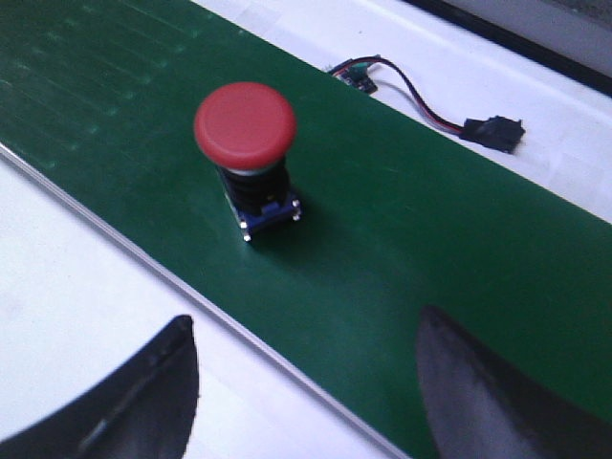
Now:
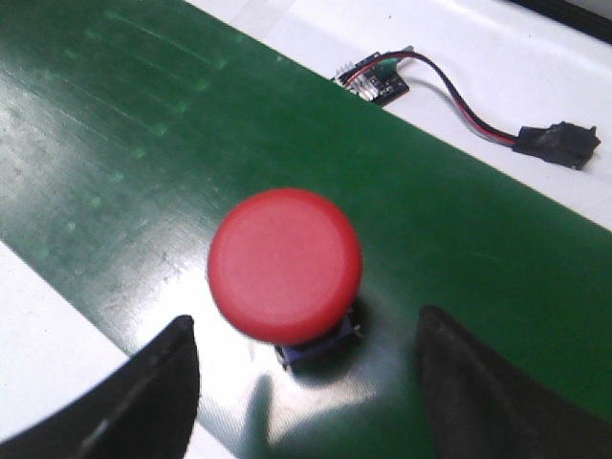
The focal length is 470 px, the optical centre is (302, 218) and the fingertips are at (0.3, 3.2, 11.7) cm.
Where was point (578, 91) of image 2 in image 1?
[509, 94]
